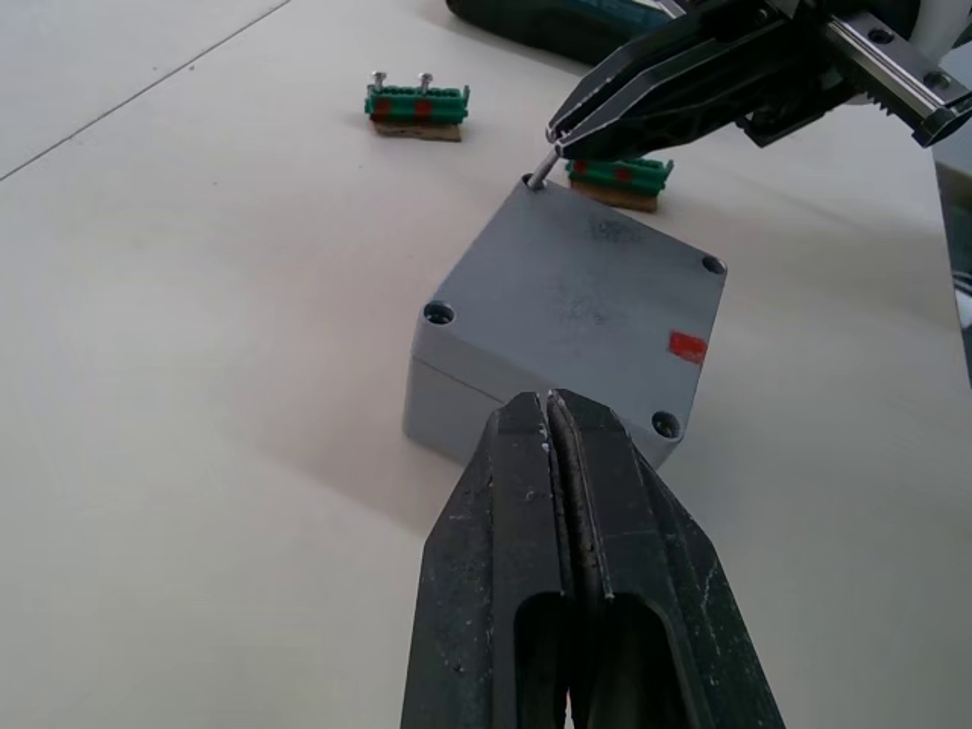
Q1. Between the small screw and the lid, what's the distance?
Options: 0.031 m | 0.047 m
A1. 0.047 m

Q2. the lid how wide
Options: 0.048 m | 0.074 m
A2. 0.074 m

